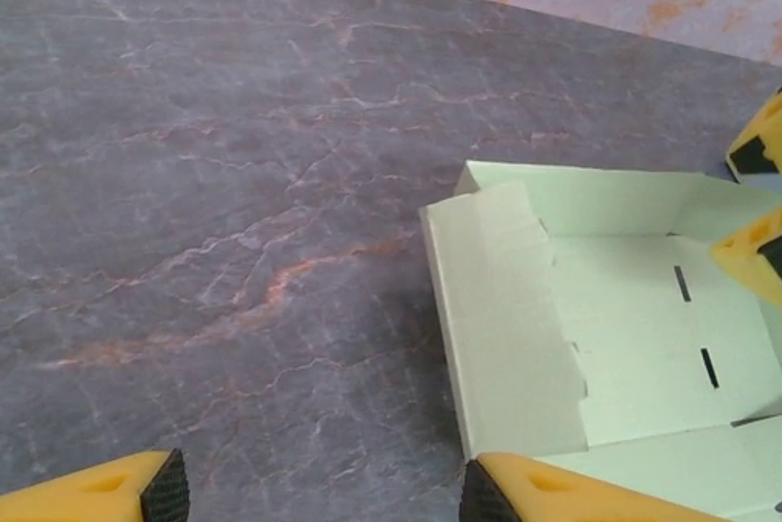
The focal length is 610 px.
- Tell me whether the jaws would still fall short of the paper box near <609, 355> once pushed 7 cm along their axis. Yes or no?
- yes
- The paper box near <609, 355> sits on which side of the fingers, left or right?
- right
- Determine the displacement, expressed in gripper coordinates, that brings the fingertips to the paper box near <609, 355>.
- 13.6 cm right, then 9.8 cm down, then 17.4 cm forward
